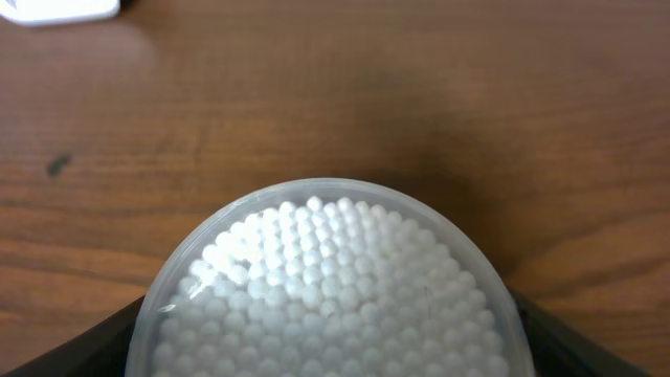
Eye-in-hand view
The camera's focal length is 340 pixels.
1. distance from camera to point x=62, y=23? Answer in cm. Tell me briefly.
About 25.5 cm.
2. closer to camera: point x=115, y=90 or point x=277, y=258? Tell me briefly.
Looks like point x=277, y=258.
3. Which has the lower depth value, point x=566, y=313 or point x=351, y=263? Tell me briefly.
Point x=351, y=263 is nearer the lens.
4. In this picture, how far from the camera is point x=548, y=260? Answer in cm. Tell me briefly.
Point x=548, y=260 sits about 17.1 cm away.
5. Give the depth of point x=550, y=282 relative to the camera. Answer in cm. Tell me briefly.
Somewhere near 16.6 cm.
6. Report the point-to-point distance between point x=566, y=313 and point x=277, y=258. Answer in cm. Tell me briefly.
It's about 15.4 cm.
